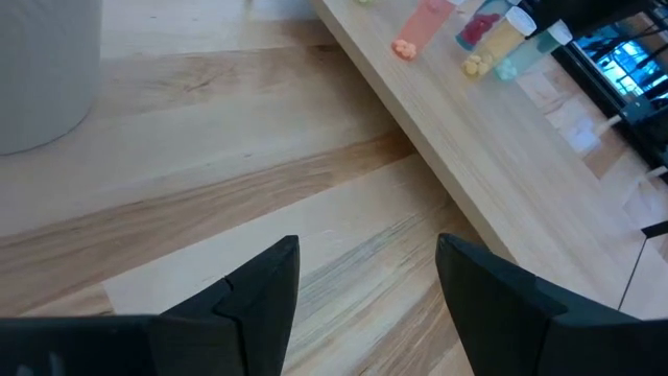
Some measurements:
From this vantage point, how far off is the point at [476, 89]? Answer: 0.311 m
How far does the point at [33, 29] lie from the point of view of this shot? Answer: 0.125 m
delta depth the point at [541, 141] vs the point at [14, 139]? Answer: 0.166 m
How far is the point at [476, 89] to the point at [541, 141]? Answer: 0.081 m
